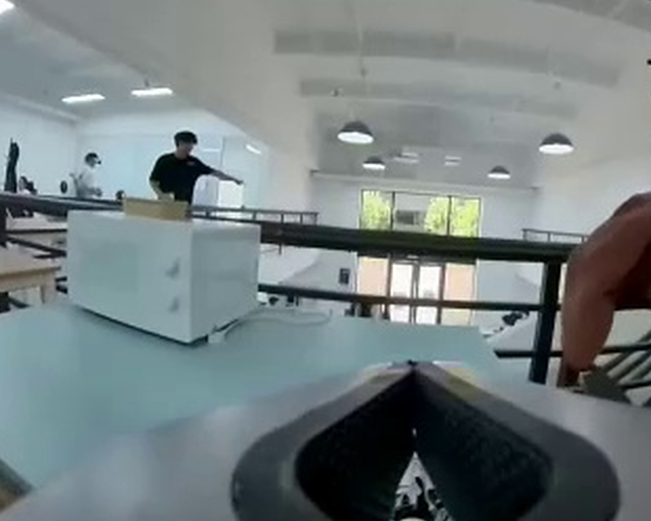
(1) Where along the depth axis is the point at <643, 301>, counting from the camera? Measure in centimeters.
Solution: 16.5cm
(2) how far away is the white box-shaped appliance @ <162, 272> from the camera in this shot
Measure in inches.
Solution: 27.2in
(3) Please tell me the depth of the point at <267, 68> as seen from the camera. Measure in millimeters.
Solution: 4283mm
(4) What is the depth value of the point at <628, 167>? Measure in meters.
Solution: 3.431m
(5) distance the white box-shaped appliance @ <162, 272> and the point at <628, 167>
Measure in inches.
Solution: 235.3in
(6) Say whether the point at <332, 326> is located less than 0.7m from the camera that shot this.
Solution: No
